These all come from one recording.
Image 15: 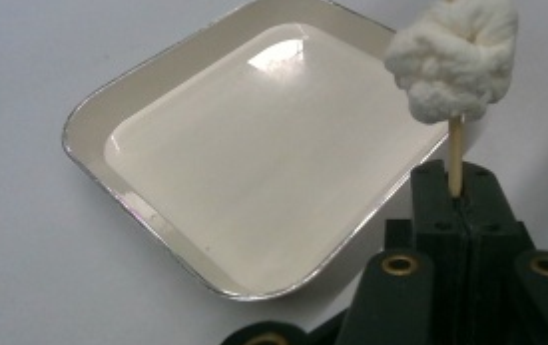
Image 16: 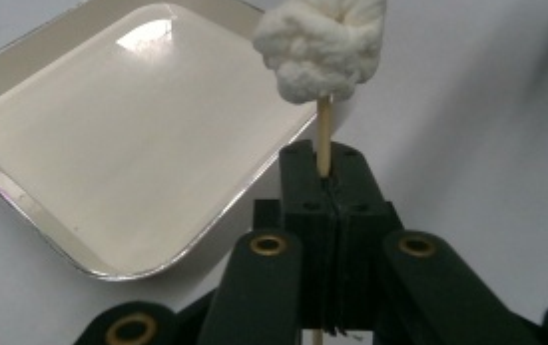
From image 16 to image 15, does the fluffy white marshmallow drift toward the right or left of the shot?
right

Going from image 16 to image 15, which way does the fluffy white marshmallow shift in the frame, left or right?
right

